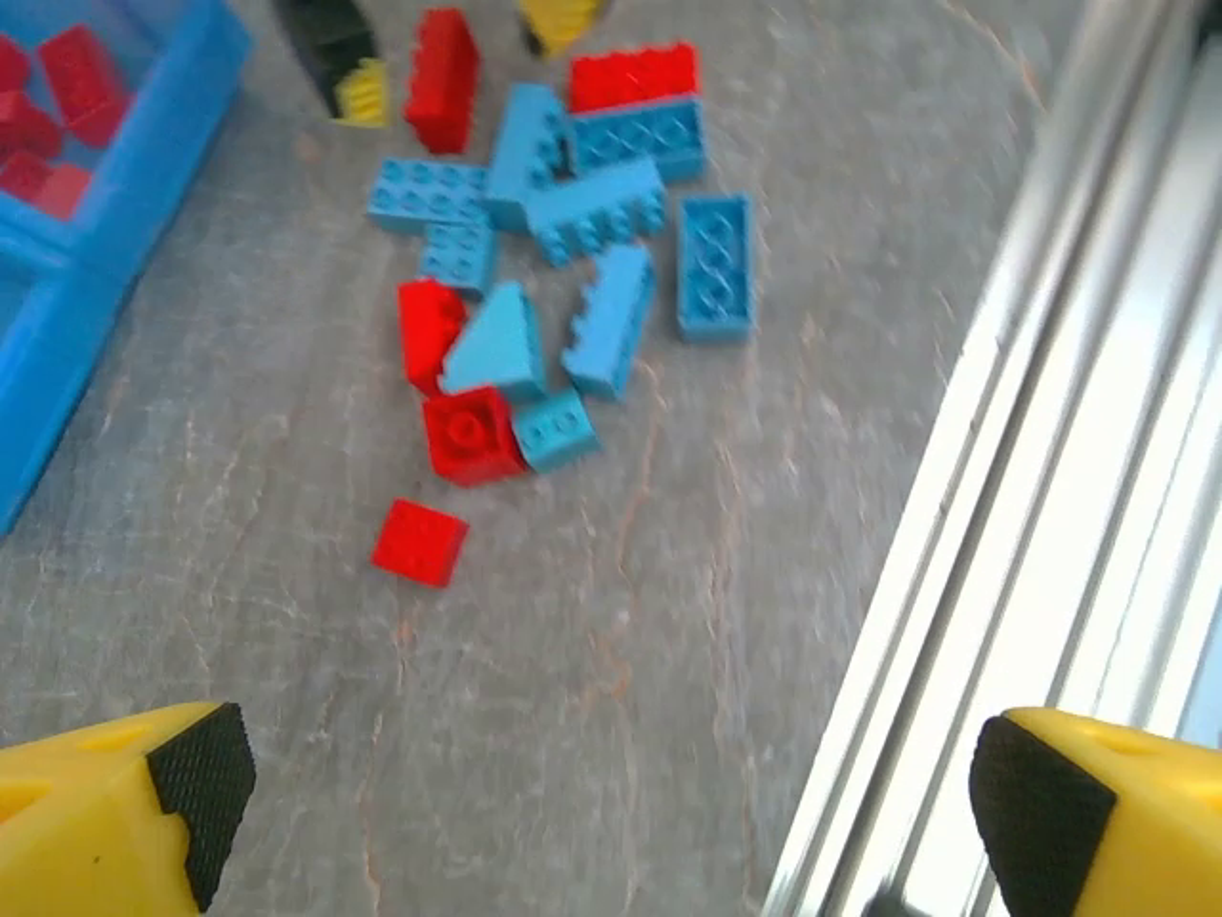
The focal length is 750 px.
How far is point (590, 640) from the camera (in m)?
0.328
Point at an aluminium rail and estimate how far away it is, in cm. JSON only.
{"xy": [1054, 568], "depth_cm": 30.8}
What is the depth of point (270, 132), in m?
0.419
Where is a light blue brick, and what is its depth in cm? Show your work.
Position in the image: (715, 224)
Edges: (716, 197), (716, 341)
Size in pixels = 341 − 197 = 144 px
Real size ≈ 6.7 cm
Distance = focal length × real size ÷ size in pixels = 750 × 6.7 ÷ 144 = 34.9 cm
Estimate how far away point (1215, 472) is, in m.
0.306
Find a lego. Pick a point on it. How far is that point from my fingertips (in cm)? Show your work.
Where the fingertips would meet: pixel (611, 738), depth ≈ 9.4 cm
Lego: pixel (617, 297), depth ≈ 33.0 cm
Forward = object depth − fingertip depth = 33.0 − 9.4 = 23.6 cm
Right of the fingertips ≈ 0.6 cm
Down from the fingertips ≈ -10.6 cm
Total distance = √(forward² + right² + down²) = √(23.6² + 0.6² + (-10.6)²) = 25.9 cm
